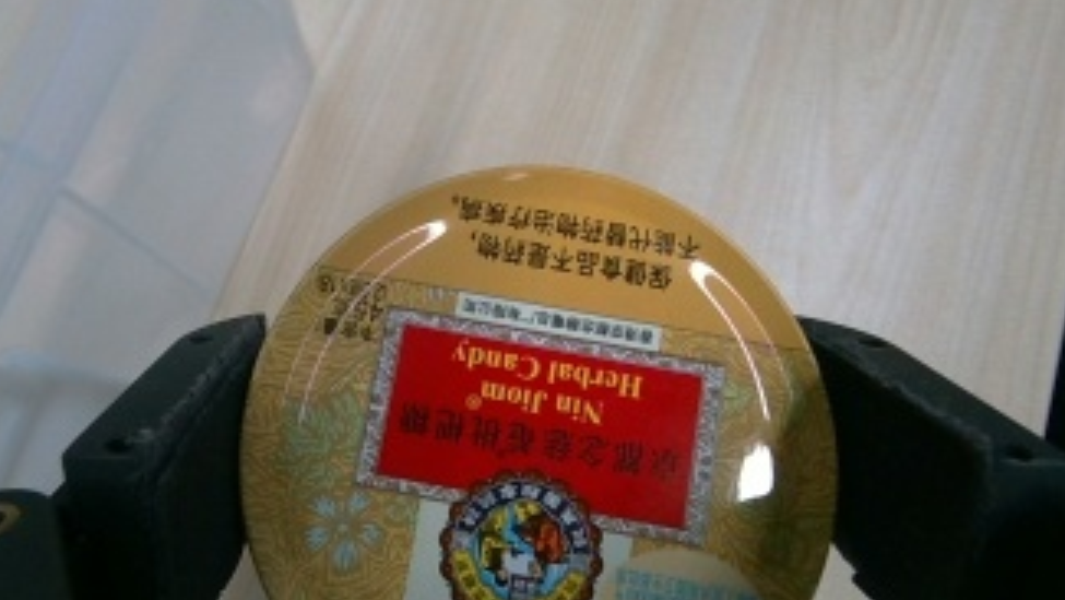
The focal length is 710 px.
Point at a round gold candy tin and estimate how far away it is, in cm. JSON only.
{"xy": [535, 463], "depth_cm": 7.9}
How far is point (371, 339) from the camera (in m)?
0.08
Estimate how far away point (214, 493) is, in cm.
7.9
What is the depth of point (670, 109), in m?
0.21
